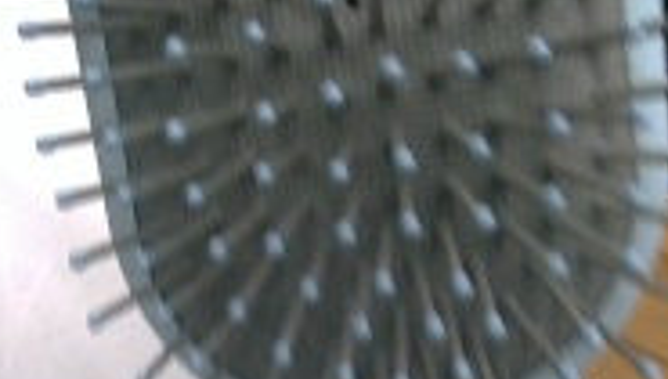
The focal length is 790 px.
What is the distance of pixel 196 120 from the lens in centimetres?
9.7

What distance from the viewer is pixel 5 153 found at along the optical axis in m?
0.33

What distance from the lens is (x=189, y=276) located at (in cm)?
10.0

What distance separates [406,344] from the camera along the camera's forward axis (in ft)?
0.32

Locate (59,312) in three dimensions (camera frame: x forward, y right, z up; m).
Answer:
(0.255, -0.092, -0.041)

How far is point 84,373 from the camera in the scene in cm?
23.5

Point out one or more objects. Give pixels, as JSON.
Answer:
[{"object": "hairbrush", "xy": [377, 128]}]

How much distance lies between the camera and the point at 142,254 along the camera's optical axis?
100mm

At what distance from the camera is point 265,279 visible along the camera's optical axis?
0.10 m

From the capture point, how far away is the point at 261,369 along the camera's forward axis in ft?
0.33
